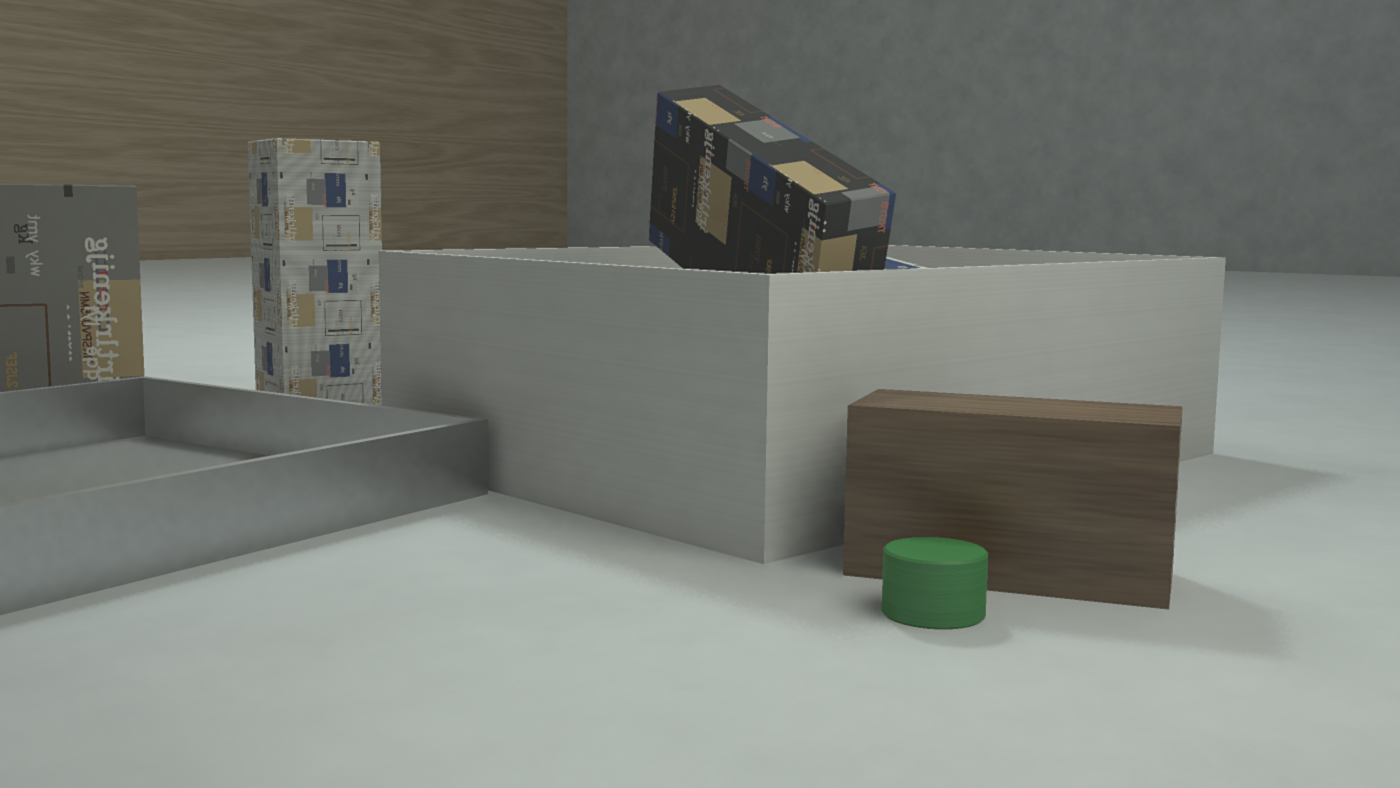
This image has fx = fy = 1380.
the block at column 1019, row 489 observed depth = 53.0 centimetres
the cylinder at column 934, row 583 camera distance = 48.6 centimetres
depth separation the spot at column 191, row 544 to the spot at column 71, row 236 = 30.7 centimetres
camera distance difference the spot at column 227, row 238 vs the box at column 316, row 267 = 254.7 centimetres
measured depth of the spot at column 384, row 165 = 389.9 centimetres
